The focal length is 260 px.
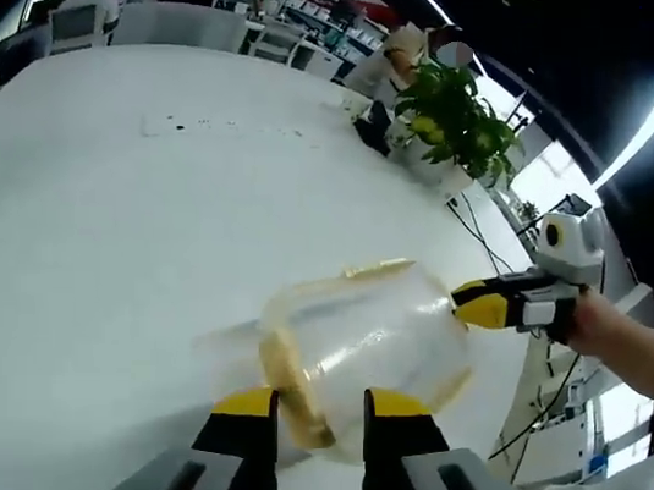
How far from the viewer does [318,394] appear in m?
0.104

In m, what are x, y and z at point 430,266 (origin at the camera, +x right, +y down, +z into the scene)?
(0.168, 0.033, 0.393)

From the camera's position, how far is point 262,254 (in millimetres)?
233

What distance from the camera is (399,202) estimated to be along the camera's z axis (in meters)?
0.475

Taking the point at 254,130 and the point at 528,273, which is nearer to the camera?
the point at 528,273

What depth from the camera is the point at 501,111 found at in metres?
4.205

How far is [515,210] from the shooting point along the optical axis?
319.6 cm

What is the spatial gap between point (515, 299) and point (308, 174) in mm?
302

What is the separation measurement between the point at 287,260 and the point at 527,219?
4.575m

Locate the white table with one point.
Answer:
[95,215]

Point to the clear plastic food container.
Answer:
[369, 341]

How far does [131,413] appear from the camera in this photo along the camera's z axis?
9.9 centimetres

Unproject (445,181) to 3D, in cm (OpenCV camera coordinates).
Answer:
(29.7, -16.6, 59.1)

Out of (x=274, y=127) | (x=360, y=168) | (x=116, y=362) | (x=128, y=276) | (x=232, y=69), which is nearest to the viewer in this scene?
(x=116, y=362)

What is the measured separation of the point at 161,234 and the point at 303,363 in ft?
0.543

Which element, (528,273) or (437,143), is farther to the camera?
(437,143)

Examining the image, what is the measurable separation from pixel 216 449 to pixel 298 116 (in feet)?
1.787

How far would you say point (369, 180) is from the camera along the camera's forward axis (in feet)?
1.519

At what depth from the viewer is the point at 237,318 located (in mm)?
184

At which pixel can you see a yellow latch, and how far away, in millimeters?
(290, 379), 105 millimeters
